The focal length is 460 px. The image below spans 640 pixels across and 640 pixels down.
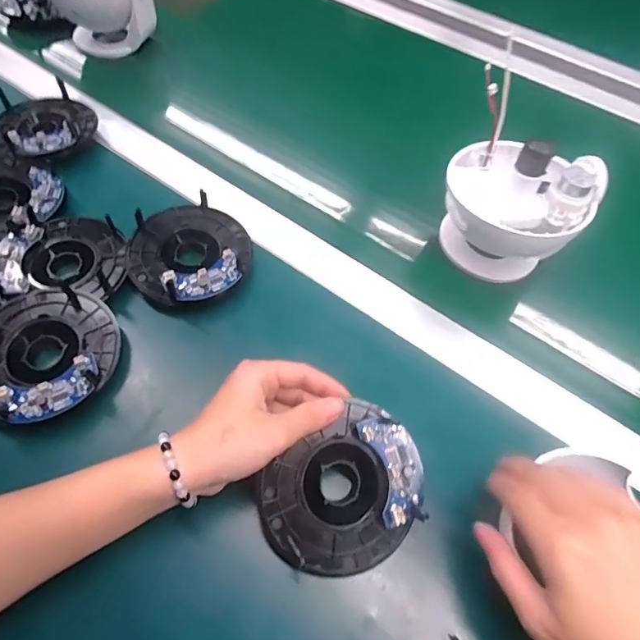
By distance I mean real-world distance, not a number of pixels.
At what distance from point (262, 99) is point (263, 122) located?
1.87 inches

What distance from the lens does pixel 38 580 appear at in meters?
0.258

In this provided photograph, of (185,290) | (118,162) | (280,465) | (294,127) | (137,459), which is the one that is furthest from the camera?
(294,127)

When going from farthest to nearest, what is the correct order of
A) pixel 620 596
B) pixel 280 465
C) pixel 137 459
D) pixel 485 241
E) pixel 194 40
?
pixel 194 40, pixel 485 241, pixel 280 465, pixel 137 459, pixel 620 596

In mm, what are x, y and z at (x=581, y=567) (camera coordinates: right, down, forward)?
(122, 115, 224)

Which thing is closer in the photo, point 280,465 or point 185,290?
point 280,465

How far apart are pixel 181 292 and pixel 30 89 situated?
0.368 metres

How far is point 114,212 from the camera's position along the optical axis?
50.3 centimetres

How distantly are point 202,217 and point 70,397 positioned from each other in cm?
18.4

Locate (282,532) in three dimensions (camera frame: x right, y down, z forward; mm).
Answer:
(-23, 129, 285)

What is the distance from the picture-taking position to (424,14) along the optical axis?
28.51 inches

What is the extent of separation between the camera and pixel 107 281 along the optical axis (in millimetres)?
361

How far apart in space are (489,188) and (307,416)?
0.797ft

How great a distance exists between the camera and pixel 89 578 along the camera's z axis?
0.272 metres

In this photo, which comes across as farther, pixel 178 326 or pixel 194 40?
pixel 194 40

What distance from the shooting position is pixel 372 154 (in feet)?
3.597

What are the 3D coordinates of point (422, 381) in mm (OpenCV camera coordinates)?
(83, 49, 376)

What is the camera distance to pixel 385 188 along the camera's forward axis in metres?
1.139

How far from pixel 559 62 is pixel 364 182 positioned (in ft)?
1.643

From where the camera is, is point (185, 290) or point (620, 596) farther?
point (185, 290)

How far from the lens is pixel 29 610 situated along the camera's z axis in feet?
0.861

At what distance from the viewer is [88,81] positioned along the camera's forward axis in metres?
0.586

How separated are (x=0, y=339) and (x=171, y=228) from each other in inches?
5.99
